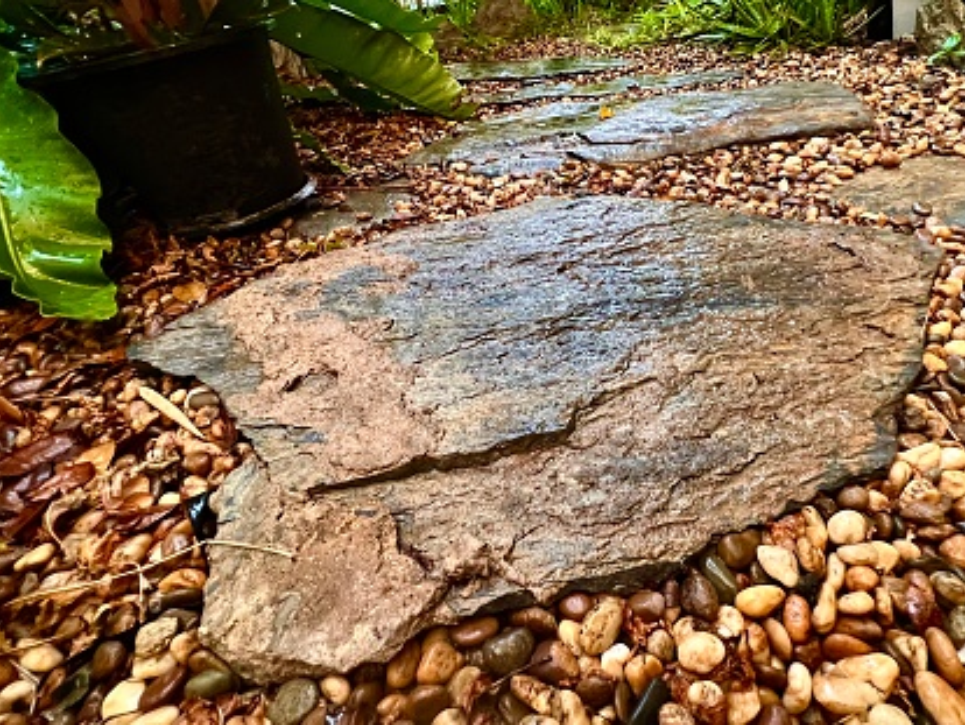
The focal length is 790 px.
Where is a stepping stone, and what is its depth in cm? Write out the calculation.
Pixel: (532, 413)
Endpoints: (217, 504), (924, 294)
Span in the image = sqrt((924 - 217)^2 + (504 - 294)^2) = 738 px
True span ≈ 46.0 cm
Distance from the camera = focal length * true span / span in the image = 790 * 46.0 / 738 = 49.2 cm
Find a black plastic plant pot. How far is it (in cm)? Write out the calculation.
Pixel: (185, 129)
Endpoints: (19, 78), (311, 182)
Span in the image = sqrt((311 - 19)^2 + (182 - 78)^2) = 310 px
True span ≈ 27.0 cm
Distance from the camera = focal length * true span / span in the image = 790 * 27.0 / 310 = 68.8 cm
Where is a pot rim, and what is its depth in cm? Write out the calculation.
Pixel: (134, 57)
Endpoints: (19, 82), (264, 29)
Span in the image = sqrt((264 - 19)^2 + (82 - 29)^2) = 251 px
True span ≈ 19.7 cm
Distance from the camera = focal length * true span / span in the image = 790 * 19.7 / 251 = 62.0 cm
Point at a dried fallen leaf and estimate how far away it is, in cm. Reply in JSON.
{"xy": [33, 455], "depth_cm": 48.8}
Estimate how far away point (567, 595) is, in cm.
40.2
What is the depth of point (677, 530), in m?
0.419
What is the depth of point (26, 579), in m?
0.425
